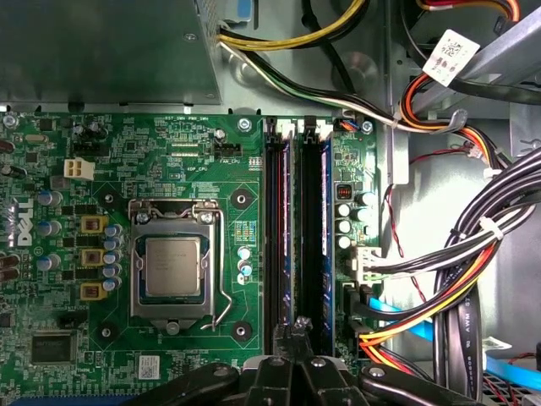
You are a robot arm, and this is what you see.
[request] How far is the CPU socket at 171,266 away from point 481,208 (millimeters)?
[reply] 158 millimeters.
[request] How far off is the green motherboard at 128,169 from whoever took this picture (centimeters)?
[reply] 19.2 centimeters.
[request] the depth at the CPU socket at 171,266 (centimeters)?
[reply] 18.5 centimeters.
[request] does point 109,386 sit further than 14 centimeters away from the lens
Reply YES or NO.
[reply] YES.
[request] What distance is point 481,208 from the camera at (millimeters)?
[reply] 153 millimeters.
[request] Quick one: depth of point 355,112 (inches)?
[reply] 7.7 inches.
